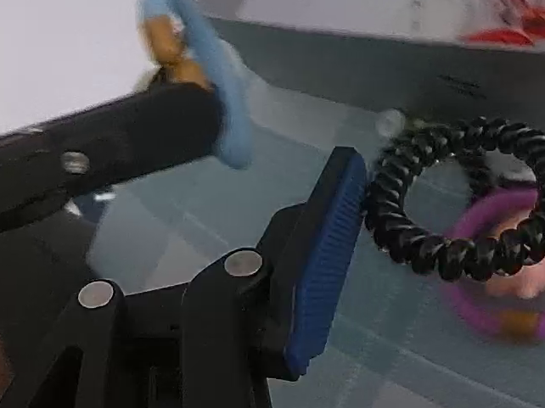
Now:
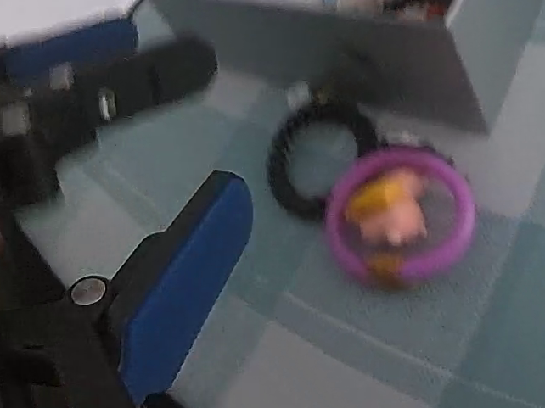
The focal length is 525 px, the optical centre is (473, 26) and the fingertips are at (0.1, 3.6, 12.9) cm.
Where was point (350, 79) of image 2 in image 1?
[451, 102]
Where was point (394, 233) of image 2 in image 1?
[525, 284]
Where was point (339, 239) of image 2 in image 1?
[460, 291]
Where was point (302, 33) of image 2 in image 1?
[391, 55]
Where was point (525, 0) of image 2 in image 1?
out of view
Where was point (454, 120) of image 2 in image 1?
out of view
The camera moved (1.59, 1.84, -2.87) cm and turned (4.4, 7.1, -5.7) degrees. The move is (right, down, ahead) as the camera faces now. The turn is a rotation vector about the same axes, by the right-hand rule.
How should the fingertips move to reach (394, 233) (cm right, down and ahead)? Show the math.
In image 1: (525, 284)
Lens distortion: too large to triangulate
Depth by eye ≈ 15.7 cm
Right of the camera ≈ -2.5 cm
Down from the camera ≈ 6.6 cm
Offset = (right, down, depth) - fingertips = (-2.5, 6.6, 15.7) - (0.1, 3.6, 12.9) = (-2.6, 3.0, 2.8) cm
Between the fingers? no
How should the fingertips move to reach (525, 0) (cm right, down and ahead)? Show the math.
In image 1: out of view, so can't triangulate
Depth by eye ≈ 21.3 cm
Right of the camera = (x - centre x) · depth / focal length = (525 - 473) · 21.3 / 525 = 2.1 cm
Down from the camera = (y - centre y) · depth / focal length = (0 - 26) · 21.3 / 525 = -1.1 cm
Offset = (right, down, depth) - fingertips = (2.1, -1.1, 21.3) - (0.1, 3.6, 12.9) = (2.0, -4.7, 8.4) cm
Between the fingers? no
